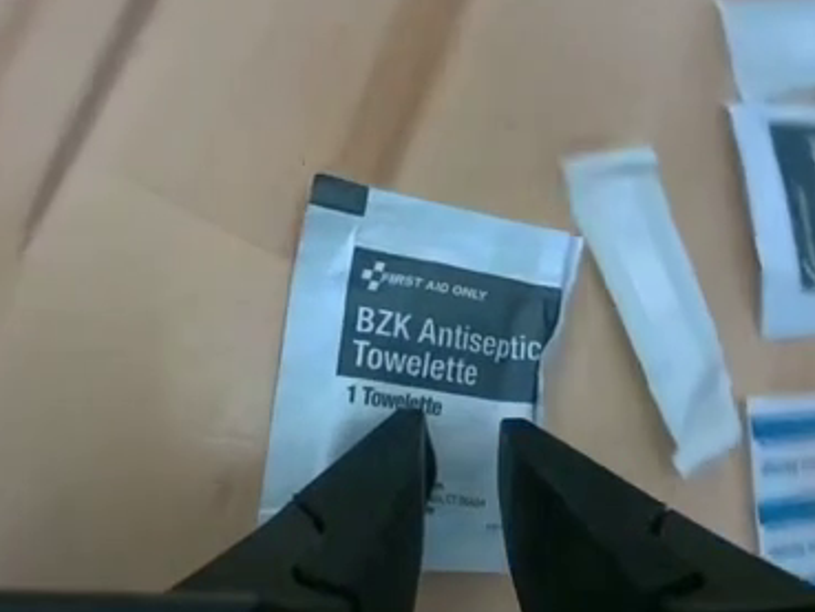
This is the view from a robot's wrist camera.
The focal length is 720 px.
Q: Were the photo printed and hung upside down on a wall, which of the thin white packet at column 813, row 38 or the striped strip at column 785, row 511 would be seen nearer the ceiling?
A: the striped strip
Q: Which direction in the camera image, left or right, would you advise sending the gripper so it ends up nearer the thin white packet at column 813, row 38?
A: right
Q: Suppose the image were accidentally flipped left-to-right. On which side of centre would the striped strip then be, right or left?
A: left
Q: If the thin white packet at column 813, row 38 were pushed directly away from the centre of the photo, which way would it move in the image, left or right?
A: right
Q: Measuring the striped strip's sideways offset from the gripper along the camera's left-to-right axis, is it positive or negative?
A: positive
